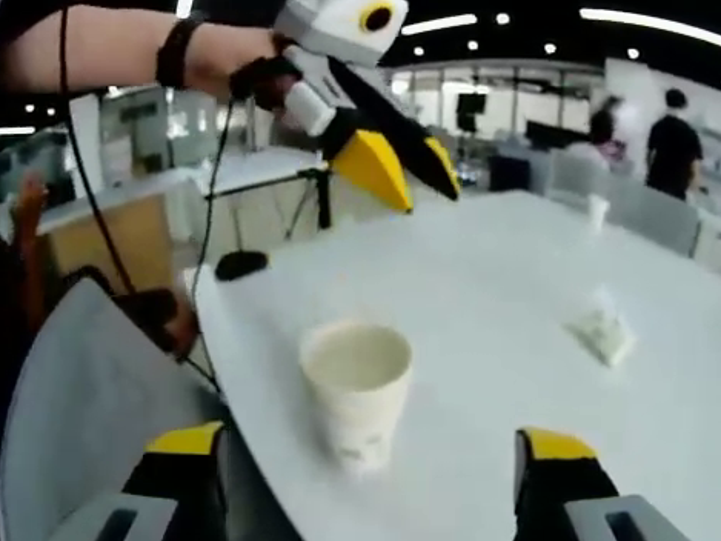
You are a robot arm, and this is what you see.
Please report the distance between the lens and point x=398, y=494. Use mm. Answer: I'd estimate 208 mm.
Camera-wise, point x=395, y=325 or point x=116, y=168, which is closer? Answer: Point x=395, y=325 is nearer.
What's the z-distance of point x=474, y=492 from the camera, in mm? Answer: 202 mm.
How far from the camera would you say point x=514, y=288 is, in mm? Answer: I'd estimate 489 mm.
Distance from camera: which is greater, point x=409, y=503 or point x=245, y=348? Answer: Point x=245, y=348 is deeper.
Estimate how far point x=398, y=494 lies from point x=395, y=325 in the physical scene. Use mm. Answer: Roughly 229 mm in a straight line.
